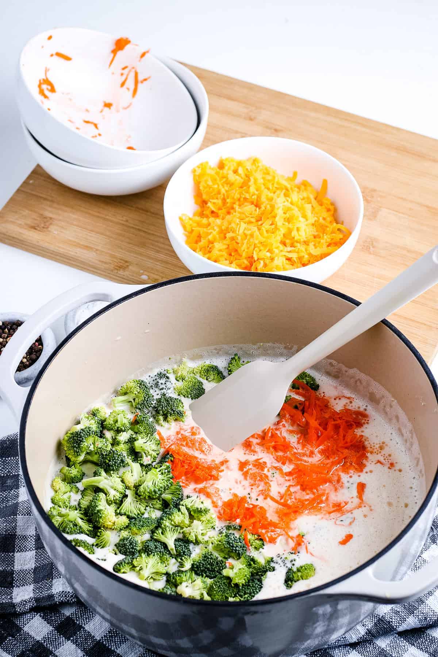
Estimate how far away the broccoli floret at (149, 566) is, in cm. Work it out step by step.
Opposite edges: (133, 563), (169, 563)
Actual size ≈ 2.5 cm
Size in pixels = 169 − 133 = 36 px
Focal length ≈ 1150 px
Depth = focal length × actual size ÷ size in pixels = 1150 × 2.5 ÷ 36 = 79.9 cm
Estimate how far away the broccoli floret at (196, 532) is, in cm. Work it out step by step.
Opposite edges: (183, 528), (206, 539)
Actual size ≈ 1.8 cm
Size in pixels = √((206 − 183)² + (539 − 528)²) = 25 px
Depth = focal length × actual size ÷ size in pixels = 1150 × 1.8 ÷ 25 = 82.8 cm
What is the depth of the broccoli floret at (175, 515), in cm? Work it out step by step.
Opposite edges: (160, 519), (190, 519)
Actual size ≈ 2.1 cm
Size in pixels = 190 − 160 = 30 px
Depth = focal length × actual size ÷ size in pixels = 1150 × 2.1 ÷ 30 = 80.5 cm
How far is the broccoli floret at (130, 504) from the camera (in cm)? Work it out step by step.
Opposite edges: (132, 490), (122, 514)
Actual size ≈ 1.9 cm
Size in pixels = √((132 − 122)² + (514 − 490)²) = 26 px
Depth = focal length × actual size ÷ size in pixels = 1150 × 1.9 ÷ 26 = 84.0 cm
